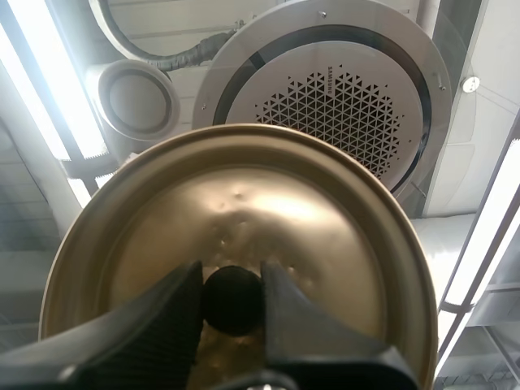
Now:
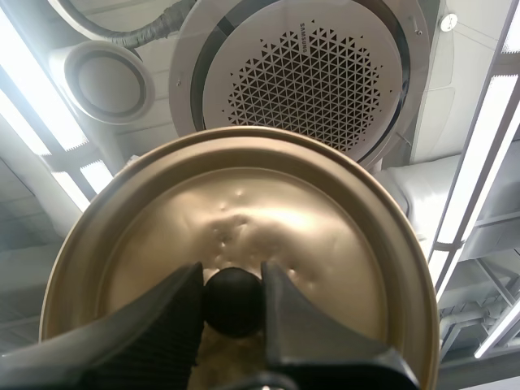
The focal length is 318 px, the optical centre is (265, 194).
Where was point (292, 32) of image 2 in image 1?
[319, 74]
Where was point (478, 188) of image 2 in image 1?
[492, 250]
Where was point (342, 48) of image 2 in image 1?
[366, 94]
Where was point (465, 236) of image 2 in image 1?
[475, 299]
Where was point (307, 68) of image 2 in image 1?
[330, 109]
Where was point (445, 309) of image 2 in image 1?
[448, 378]
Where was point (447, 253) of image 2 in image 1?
[454, 315]
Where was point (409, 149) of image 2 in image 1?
[423, 203]
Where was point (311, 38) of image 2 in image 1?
[337, 81]
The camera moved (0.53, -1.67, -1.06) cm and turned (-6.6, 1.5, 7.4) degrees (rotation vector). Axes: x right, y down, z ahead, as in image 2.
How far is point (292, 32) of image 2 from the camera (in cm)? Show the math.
In image 1: (319, 74)
Lens distortion: small
With the camera's turn undone = (319, 74) rotated by (6.6, -1.5, -7.4) degrees = (294, 25)
Disparity in y = 25 - 32 = -7 px, too small to triangulate
Depth by eye ≈ 96.7 cm
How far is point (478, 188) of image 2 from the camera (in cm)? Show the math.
In image 1: (492, 250)
Lens distortion: small
With the camera's turn undone = (492, 250) rotated by (6.6, -1.5, -7.4) degrees = (481, 184)
Disparity in y = 184 - 188 = -4 px, too small to triangulate
Depth by eye ≈ 155.7 cm
